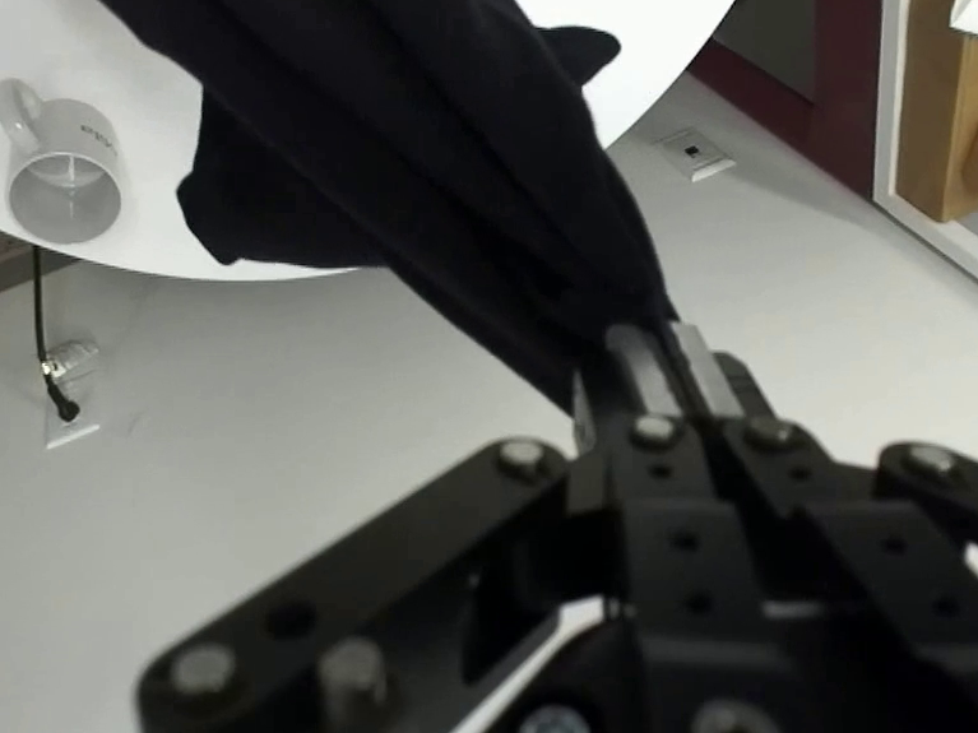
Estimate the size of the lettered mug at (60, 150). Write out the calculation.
True size ≈ 10.9 cm
Opposite edges: (55, 100), (70, 242)
Apparent size = √((70 − 55)² + (242 − 100)²) = 143 px
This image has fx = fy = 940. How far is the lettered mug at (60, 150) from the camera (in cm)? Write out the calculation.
Depth = focal length × true size ÷ apparent size = 940 × 10.9 ÷ 143 = 71.7 cm
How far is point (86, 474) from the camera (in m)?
1.08
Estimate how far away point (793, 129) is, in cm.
126.4
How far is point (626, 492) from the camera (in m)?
0.11
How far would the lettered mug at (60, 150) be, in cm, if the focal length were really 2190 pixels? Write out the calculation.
Depth = focal length × true size ÷ apparent size = 2190 × 10.9 ÷ 143 = 166.9 cm
